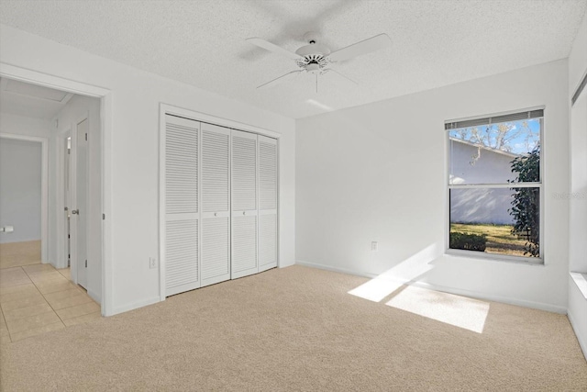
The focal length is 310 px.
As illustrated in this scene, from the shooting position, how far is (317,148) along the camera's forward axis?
4.84 meters

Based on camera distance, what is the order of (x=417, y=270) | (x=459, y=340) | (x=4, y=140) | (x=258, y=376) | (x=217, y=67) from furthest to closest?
1. (x=4, y=140)
2. (x=417, y=270)
3. (x=217, y=67)
4. (x=459, y=340)
5. (x=258, y=376)

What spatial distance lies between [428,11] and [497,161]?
2.02m

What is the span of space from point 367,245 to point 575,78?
9.01ft

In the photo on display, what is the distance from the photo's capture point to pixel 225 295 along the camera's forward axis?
3514mm

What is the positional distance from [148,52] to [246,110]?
65.0 inches

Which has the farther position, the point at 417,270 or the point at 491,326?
the point at 417,270

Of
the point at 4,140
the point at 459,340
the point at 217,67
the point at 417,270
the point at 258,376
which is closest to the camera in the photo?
the point at 258,376

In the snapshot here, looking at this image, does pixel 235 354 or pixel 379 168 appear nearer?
pixel 235 354

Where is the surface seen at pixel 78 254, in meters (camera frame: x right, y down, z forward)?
(-2.72, 0.74, 3.87)

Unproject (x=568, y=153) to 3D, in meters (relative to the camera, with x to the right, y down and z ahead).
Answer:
(2.58, -0.40, 2.87)

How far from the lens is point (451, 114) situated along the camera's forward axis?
3.58 metres

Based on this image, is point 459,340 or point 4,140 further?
point 4,140

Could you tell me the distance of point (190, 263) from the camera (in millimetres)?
3650

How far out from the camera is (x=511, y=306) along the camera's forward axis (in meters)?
3.11

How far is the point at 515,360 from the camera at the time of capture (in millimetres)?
2129

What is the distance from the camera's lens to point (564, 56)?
2.86 m

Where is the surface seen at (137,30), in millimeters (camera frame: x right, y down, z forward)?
(-1249, -1319, 2443)

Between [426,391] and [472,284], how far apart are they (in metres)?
2.04

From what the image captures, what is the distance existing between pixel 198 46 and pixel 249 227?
248 cm

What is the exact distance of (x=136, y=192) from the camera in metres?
3.13

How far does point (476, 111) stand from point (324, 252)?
108 inches

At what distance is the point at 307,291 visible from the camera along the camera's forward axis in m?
3.67
